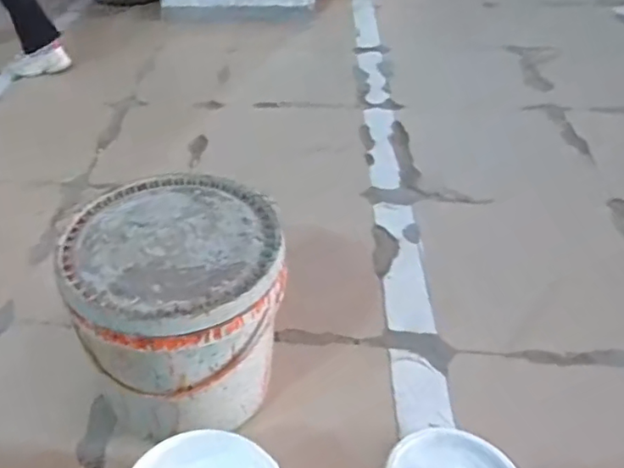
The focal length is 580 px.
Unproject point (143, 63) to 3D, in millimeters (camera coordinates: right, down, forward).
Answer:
(-621, -630, 2053)

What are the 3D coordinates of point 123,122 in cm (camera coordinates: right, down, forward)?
(-59.0, -34.8, 173.9)

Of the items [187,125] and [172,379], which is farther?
[187,125]

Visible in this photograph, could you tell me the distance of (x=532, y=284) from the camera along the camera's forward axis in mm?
1362

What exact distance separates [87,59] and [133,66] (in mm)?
192

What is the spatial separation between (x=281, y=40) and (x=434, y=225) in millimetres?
892

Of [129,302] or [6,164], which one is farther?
[6,164]

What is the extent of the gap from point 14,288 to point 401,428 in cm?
91.3

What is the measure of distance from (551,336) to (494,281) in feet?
0.530

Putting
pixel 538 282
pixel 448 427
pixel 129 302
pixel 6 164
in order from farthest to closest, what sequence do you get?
pixel 6 164
pixel 538 282
pixel 448 427
pixel 129 302

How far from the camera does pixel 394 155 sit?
1.614 metres

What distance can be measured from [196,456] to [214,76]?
4.981 ft

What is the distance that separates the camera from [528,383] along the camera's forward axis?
1108 millimetres

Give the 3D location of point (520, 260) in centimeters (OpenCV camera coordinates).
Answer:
(45.1, 5.7, 136.4)

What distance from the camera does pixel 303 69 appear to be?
1893 millimetres

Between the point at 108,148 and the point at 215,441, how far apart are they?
3.673 feet

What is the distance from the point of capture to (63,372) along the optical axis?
1.035 meters

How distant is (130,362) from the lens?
82.1cm

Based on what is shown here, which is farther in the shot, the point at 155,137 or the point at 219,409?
the point at 155,137

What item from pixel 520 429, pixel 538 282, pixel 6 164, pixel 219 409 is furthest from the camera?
pixel 6 164

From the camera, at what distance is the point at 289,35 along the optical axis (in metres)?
1.955

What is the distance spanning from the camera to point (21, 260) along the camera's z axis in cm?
134.9

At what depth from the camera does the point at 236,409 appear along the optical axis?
3.110 feet
